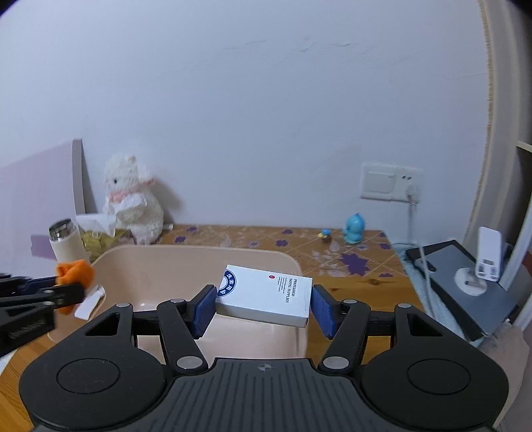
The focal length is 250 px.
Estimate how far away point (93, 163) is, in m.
0.588
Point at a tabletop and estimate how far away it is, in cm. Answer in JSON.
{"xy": [349, 282], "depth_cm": 43.9}
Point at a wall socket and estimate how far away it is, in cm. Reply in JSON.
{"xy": [391, 181], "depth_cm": 55.1}
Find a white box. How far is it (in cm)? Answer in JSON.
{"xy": [266, 295], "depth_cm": 13.1}
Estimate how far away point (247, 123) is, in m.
0.523
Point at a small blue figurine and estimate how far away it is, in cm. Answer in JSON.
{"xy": [354, 227], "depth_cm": 53.7}
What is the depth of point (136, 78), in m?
0.470
